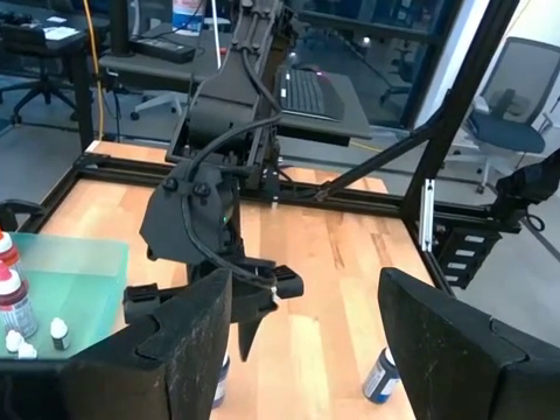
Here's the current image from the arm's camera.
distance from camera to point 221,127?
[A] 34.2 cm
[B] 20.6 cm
A
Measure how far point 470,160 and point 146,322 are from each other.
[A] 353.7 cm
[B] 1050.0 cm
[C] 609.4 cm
A
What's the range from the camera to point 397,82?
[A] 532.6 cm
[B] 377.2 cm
B
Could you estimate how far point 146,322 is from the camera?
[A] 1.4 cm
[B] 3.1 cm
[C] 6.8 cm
C
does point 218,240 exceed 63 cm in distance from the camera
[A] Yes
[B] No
B
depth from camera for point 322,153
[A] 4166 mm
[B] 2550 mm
B
